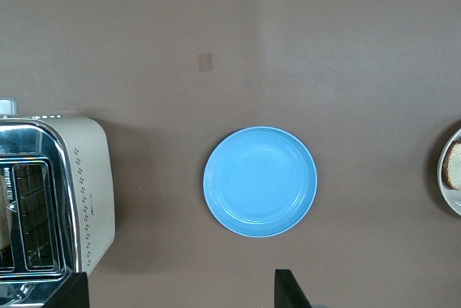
how much further does the gripper need to advance to be level with the toaster
Round it.
Answer:
22 centimetres
How much lateral travel brings the tool tip in line with the blue plate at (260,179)? Round it.
Answer:
11 centimetres to the right
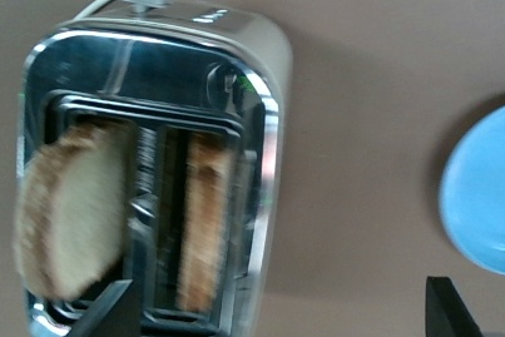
how much further does the gripper need to advance to be level with the toaster
Round it.
Answer:
11 centimetres
How much lateral travel brings the tool tip in line with the slice at (70,199)? Round it.
Answer:
12 centimetres to the left
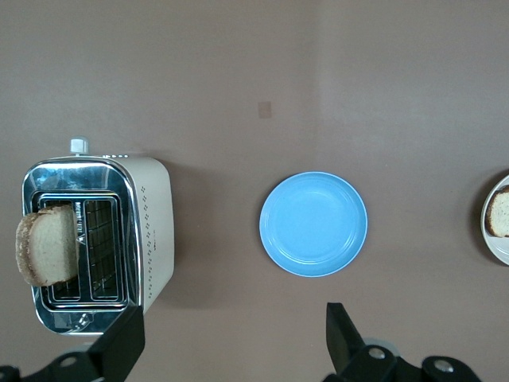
how much further does the gripper need to advance to be level with the toaster
Round it.
Answer:
24 centimetres
How much lateral travel brings the tool tip in line with the blue plate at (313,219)? Round it.
Answer:
12 centimetres to the right
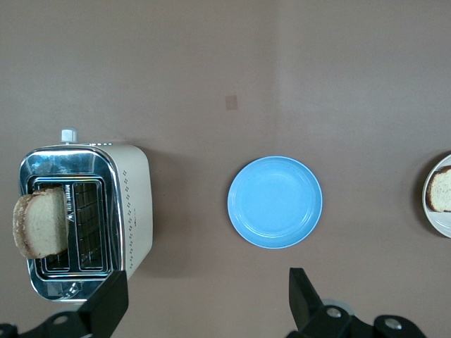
how much further does the gripper need to advance to be level with the toaster
Round it.
Answer:
24 centimetres
How much lateral travel brings the tool tip in line with the toaster? Round it.
Answer:
17 centimetres to the left
